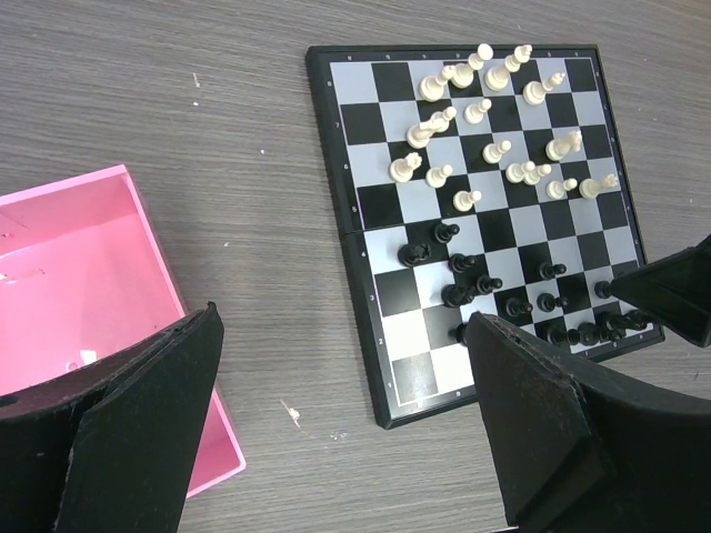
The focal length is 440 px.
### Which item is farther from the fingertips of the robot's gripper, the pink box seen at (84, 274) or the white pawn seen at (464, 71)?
The white pawn

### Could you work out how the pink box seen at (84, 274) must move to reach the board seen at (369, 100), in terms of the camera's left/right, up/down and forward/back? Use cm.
Right: 18.0 cm, then up: 13.0 cm, then forward: 5.6 cm

